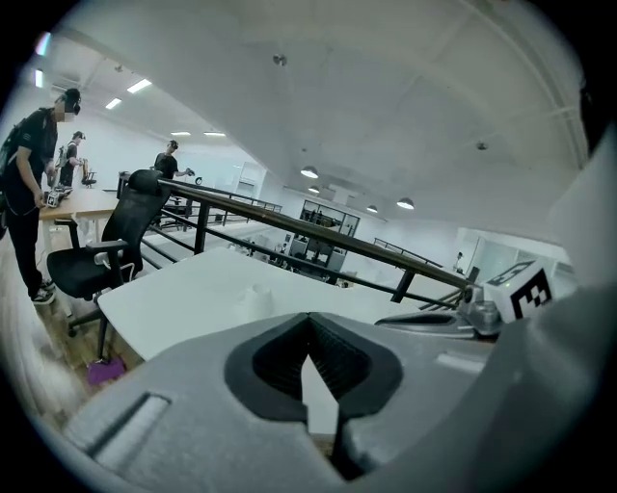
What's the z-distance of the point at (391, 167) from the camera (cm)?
roughly 401.1 centimeters

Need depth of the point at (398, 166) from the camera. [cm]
roughly 384.1 centimeters

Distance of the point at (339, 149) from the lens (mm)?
roughly 4050 millimeters

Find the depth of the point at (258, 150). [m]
roughly 3.542 meters

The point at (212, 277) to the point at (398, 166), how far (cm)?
roughly 532.7 centimeters

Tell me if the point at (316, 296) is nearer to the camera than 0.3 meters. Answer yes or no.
no

